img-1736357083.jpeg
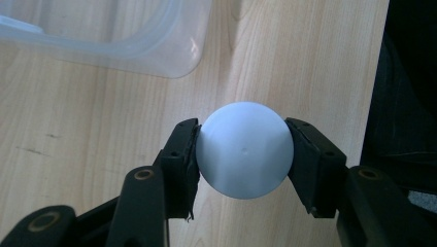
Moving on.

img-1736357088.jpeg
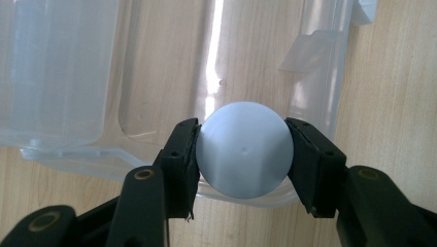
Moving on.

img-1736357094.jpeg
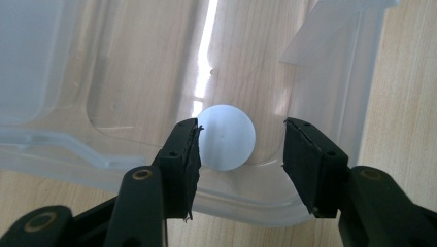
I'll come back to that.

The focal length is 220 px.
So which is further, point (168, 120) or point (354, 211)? point (168, 120)
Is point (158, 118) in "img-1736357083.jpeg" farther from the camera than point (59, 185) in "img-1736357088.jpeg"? no
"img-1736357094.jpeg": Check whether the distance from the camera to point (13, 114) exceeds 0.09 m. yes
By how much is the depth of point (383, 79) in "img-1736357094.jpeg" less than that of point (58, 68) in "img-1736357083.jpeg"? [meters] 0.046 m
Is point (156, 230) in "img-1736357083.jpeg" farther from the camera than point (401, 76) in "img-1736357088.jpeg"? no
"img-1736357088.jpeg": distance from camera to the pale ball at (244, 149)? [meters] ~0.085 m
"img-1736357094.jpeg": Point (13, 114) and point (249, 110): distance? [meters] ~0.215 m
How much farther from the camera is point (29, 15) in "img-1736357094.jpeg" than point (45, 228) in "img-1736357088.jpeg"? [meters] 0.152 m
